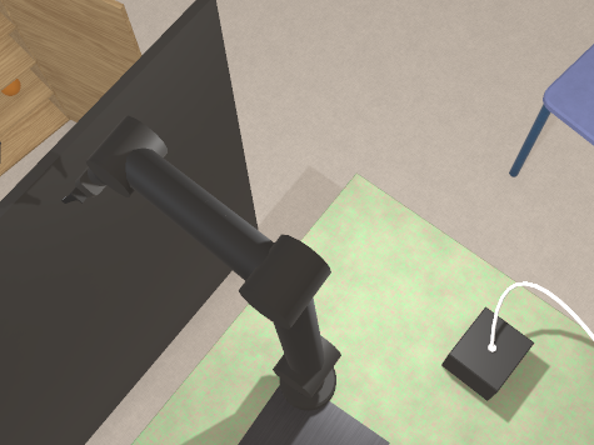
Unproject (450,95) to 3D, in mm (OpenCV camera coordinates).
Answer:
(499, -413, 2723)

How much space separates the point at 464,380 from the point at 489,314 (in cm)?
12.8

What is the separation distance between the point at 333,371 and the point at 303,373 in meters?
0.192

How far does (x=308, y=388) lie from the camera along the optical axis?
127.6 cm

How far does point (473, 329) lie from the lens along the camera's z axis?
4.618 feet

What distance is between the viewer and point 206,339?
8.011 ft

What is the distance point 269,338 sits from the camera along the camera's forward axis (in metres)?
1.503

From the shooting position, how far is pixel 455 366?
55.98 inches

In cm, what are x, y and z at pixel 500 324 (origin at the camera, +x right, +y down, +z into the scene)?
(34.2, 17.1, 141.0)

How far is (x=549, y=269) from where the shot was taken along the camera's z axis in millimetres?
2498

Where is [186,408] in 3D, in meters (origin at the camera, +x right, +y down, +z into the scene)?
(-0.194, 0.327, 1.460)

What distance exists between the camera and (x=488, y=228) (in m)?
2.550

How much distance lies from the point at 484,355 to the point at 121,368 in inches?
44.93

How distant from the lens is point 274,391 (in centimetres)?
146.7

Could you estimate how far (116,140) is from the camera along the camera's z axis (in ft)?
3.577
